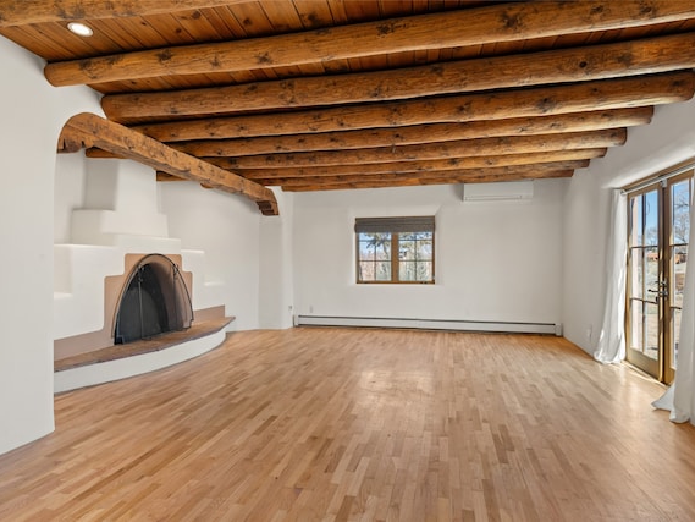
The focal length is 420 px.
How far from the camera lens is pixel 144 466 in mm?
2512

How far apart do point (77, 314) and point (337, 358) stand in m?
2.84

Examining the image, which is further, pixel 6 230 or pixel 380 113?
pixel 380 113

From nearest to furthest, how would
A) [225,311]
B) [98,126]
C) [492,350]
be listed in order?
[98,126] < [492,350] < [225,311]

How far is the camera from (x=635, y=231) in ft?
15.9

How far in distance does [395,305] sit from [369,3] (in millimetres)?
5617

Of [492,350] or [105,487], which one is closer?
[105,487]

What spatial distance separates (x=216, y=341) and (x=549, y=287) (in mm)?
5272

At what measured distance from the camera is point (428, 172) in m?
6.15

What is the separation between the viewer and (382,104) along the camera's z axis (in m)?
3.83

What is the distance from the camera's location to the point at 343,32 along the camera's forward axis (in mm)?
2529

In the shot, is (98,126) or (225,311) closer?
(98,126)

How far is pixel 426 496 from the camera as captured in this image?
2.17 meters

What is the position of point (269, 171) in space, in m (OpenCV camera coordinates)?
(-1.11, -1.26, 6.00)

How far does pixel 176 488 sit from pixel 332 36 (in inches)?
107

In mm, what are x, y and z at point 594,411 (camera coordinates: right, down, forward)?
(1994, 1214, 3433)

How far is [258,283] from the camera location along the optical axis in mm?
7556

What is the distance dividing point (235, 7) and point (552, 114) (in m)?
2.80

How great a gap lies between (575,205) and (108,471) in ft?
20.9

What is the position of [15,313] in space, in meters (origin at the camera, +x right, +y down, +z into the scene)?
(-2.12, 0.33, 2.70)

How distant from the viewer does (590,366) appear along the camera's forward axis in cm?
490

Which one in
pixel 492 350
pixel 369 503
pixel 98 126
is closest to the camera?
pixel 369 503

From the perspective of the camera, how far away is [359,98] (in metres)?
3.27
